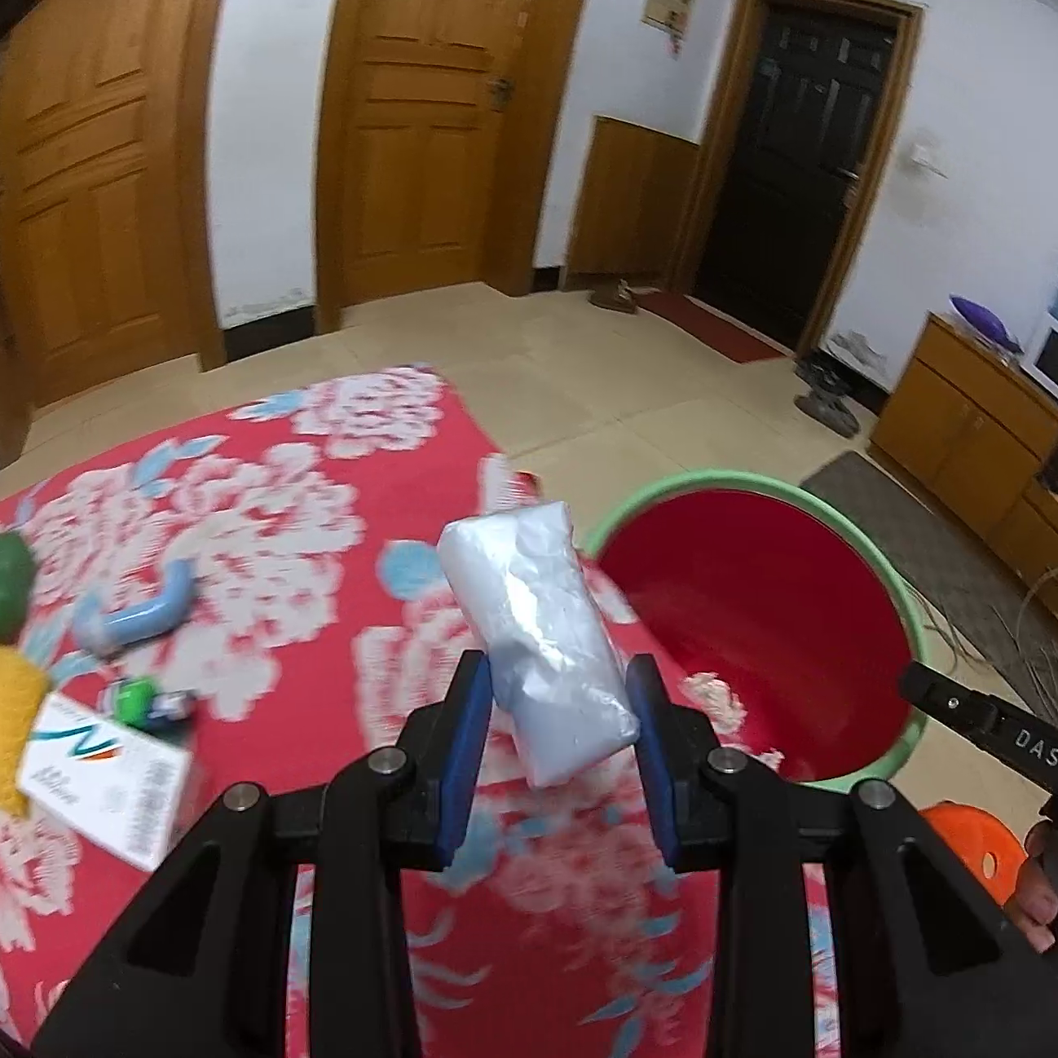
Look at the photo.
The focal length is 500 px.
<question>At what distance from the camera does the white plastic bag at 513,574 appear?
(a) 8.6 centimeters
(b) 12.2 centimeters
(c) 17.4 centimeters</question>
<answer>(b)</answer>
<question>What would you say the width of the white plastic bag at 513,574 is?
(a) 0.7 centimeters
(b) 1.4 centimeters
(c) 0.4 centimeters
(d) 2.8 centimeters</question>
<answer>(d)</answer>
